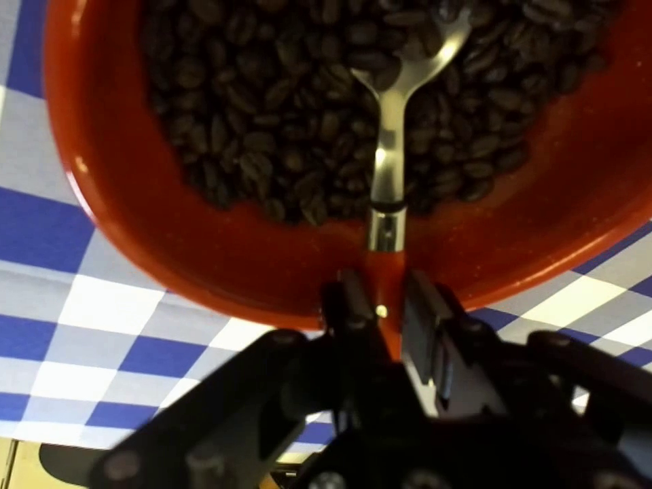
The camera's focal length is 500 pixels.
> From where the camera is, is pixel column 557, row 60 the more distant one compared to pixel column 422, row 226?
No
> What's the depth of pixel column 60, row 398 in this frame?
~12.1 inches
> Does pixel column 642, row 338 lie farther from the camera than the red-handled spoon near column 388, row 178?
Yes
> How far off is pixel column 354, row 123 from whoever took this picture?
~5.9 inches
